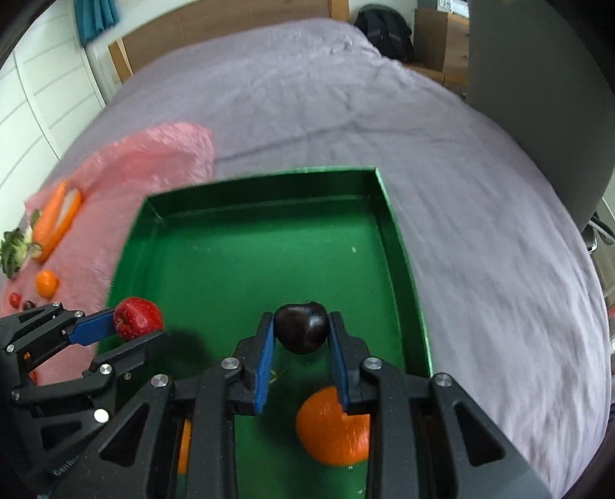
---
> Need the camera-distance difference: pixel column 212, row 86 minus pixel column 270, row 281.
approx. 32.0 cm
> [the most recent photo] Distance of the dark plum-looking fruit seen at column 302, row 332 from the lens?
approx. 11.0 cm
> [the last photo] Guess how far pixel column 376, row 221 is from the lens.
approx. 18.7 cm
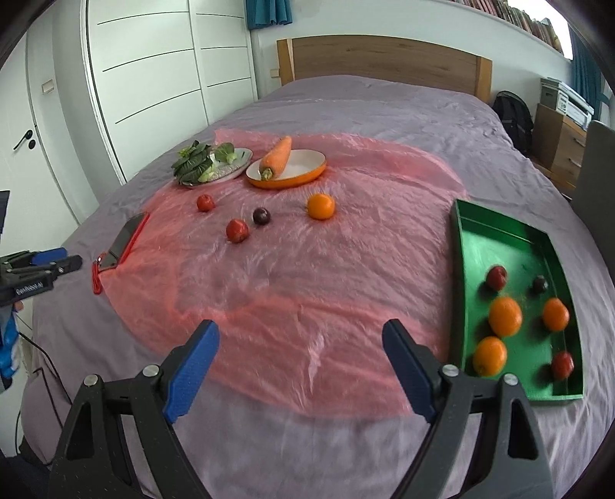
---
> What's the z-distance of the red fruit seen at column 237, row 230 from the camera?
approx. 32.6 cm
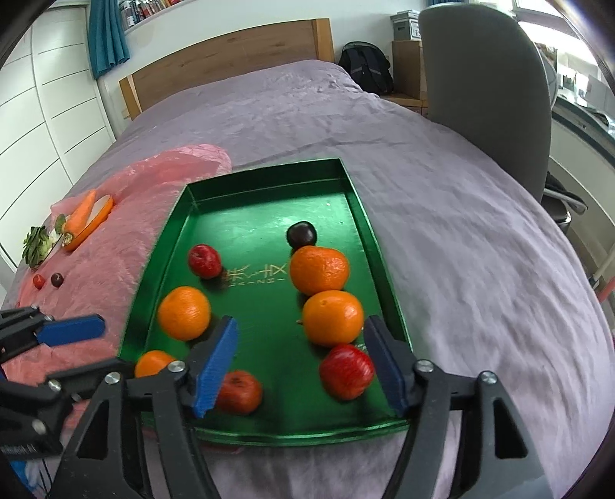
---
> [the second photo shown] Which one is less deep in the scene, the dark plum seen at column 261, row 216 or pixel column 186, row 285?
pixel column 186, row 285
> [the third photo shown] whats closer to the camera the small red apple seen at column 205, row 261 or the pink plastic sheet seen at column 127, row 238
the small red apple
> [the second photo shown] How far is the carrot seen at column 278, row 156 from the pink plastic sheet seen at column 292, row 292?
approx. 31.2 cm
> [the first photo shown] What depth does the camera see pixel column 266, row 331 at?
approx. 10.5 cm
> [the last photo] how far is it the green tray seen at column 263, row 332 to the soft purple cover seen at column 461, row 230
approx. 21.5 cm
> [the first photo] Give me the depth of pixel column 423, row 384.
approx. 7.0 cm
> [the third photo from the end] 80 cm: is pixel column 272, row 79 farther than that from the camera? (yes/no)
no
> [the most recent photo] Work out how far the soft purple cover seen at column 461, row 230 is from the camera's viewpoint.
approx. 20.3 cm
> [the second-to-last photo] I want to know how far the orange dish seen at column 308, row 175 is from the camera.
approx. 42.1 cm
